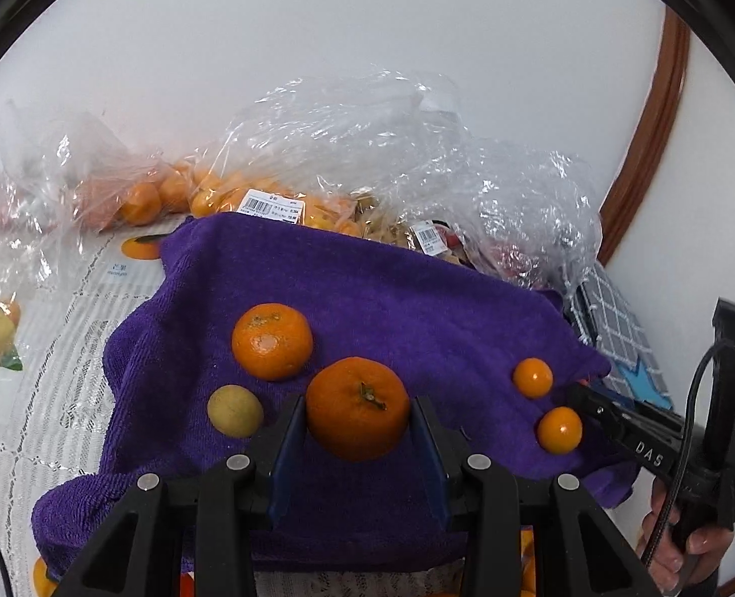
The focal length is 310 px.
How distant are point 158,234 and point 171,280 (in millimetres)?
126

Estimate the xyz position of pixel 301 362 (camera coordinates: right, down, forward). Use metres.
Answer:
(-0.033, 0.032, 0.151)

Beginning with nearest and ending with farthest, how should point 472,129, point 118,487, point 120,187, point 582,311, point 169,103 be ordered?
point 118,487 < point 120,187 < point 169,103 < point 582,311 < point 472,129

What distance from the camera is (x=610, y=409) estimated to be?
0.15m

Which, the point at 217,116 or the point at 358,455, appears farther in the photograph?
the point at 217,116

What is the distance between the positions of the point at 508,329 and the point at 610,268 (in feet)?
1.63

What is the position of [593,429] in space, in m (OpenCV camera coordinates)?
(0.175, 0.095, 0.174)

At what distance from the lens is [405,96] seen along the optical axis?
0.23 metres

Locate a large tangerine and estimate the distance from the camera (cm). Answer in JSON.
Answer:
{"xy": [358, 408], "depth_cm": 10.1}

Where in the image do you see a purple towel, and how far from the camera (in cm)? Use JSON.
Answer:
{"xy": [388, 297], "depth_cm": 25.0}

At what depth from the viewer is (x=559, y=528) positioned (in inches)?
1.79

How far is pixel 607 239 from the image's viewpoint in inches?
20.66

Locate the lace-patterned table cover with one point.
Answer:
[36,378]

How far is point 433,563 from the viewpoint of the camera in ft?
0.32

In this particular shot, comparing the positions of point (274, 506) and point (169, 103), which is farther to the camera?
point (169, 103)

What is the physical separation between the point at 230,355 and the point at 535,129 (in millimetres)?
511

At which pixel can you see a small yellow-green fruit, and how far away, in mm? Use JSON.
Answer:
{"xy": [235, 411], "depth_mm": 115}

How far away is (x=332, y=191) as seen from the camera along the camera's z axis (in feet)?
0.93

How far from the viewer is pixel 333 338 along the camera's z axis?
0.20 meters

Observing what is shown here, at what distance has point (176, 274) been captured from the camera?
5.74 inches

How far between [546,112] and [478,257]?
0.31 metres
